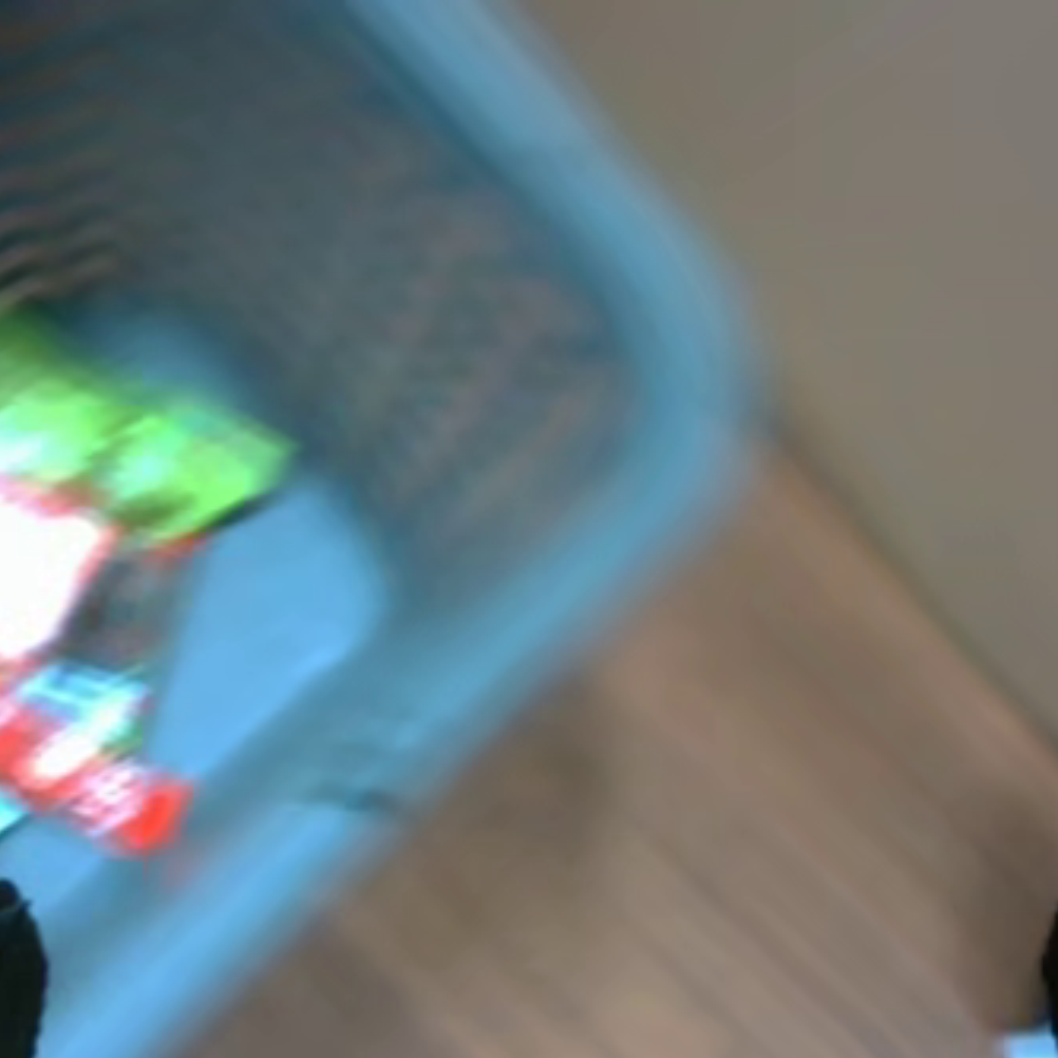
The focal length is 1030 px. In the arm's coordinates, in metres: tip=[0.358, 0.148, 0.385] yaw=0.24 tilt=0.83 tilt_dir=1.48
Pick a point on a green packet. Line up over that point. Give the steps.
Green packet: pixel (172, 460)
Going straight down, the gripper lands at: (247, 912)
Gap right in the picture ≈ -0.054 m
Gap up in the picture ≈ 0.189 m
Picture right, in the arm's axes = (cos(yaw), sin(yaw)) = (cos(0.24), sin(0.24)) = (0.971, 0.238)
Picture up, in the arm's axes = (-sin(yaw), cos(yaw)) = (-0.238, 0.971)
Move = gap right * picture right + gap up * picture up = -0.054 * (0.971, 0.238) + 0.189 * (-0.238, 0.971) = (-0.097, 0.171) m
Goal = tip + move = (0.358, 0.148) + (-0.097, 0.171) = (0.261, 0.319) m
Distance to move = sqrt((-0.097)^2 + 0.171^2) = 0.197 m
Already lined up (within 0.02 m)? 0.197 >= 0.02, so no
